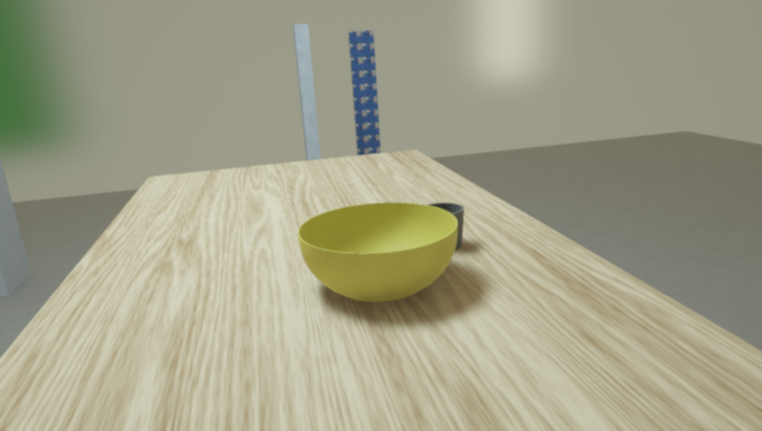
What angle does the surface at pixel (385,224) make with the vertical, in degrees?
roughly 17°
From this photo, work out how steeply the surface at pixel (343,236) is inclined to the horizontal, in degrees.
roughly 66°
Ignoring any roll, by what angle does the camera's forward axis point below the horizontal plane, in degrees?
roughly 17°
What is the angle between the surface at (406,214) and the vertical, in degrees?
roughly 5°
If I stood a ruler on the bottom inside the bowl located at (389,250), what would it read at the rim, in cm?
roughly 8 cm
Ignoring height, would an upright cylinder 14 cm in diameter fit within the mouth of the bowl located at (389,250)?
yes
